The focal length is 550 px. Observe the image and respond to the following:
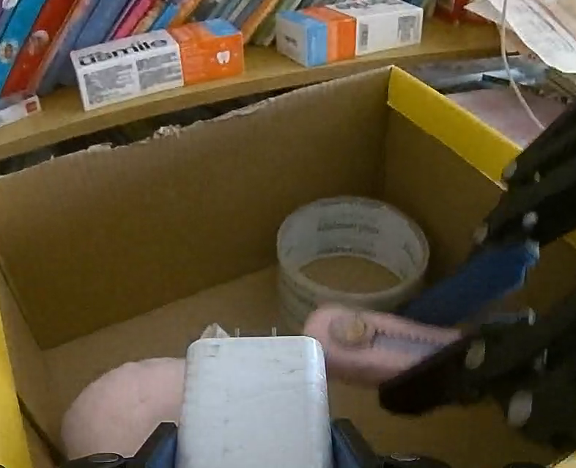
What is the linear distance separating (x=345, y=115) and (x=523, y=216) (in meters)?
0.156

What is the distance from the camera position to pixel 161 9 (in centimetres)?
46.1

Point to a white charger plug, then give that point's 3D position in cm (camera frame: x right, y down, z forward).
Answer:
(254,426), at (-0.8, 4.8, 13.0)

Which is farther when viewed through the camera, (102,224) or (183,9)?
(183,9)

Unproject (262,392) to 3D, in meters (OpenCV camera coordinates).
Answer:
(-0.006, 0.041, 0.139)

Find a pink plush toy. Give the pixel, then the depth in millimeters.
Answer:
[119, 411], 184 millimeters

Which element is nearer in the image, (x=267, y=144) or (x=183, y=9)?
(x=267, y=144)

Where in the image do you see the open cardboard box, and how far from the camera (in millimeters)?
(185, 206), 280 millimeters

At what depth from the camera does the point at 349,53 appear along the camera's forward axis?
1.638 ft

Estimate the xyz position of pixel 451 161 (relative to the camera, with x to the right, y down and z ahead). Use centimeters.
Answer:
(8.5, -3.9, 27.7)

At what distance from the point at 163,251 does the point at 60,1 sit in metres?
0.282

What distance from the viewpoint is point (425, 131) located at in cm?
28.6

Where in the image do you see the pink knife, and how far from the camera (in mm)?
[375, 345], 177 mm

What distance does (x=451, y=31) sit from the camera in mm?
567

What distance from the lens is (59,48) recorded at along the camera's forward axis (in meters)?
0.438

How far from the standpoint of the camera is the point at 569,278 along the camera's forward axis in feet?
0.718

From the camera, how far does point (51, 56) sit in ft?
1.431

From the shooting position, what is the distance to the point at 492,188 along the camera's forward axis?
253 millimetres

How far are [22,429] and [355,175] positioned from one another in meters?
0.235

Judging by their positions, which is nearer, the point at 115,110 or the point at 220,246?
the point at 220,246

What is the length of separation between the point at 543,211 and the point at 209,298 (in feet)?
0.696
